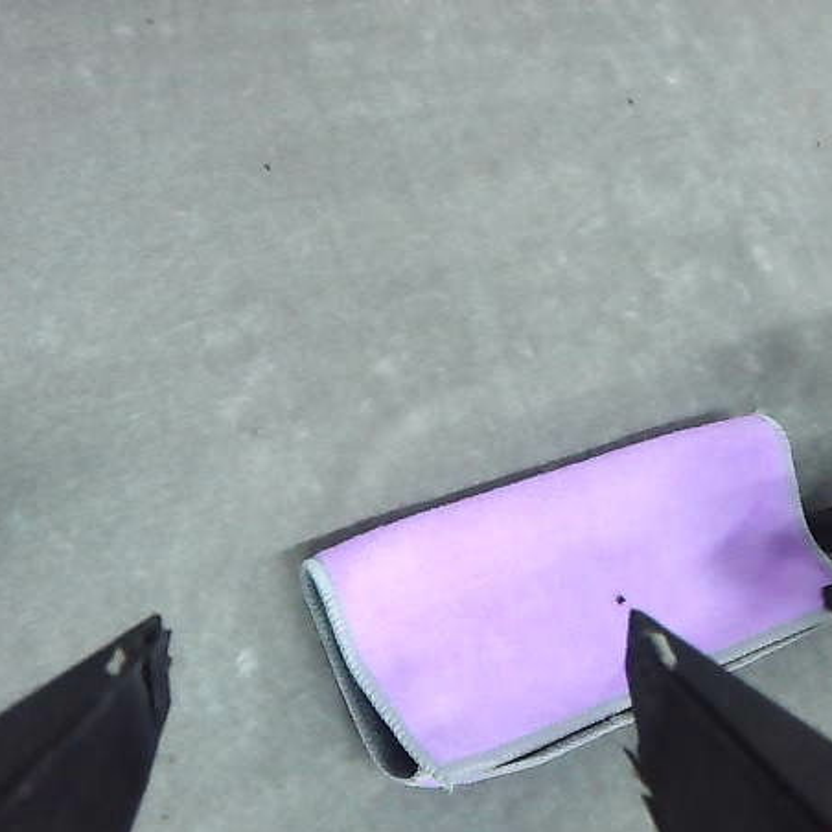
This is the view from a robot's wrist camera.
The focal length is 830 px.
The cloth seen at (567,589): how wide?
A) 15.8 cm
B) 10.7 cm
B) 10.7 cm
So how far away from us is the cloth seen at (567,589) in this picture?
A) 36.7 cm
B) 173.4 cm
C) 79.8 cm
A) 36.7 cm
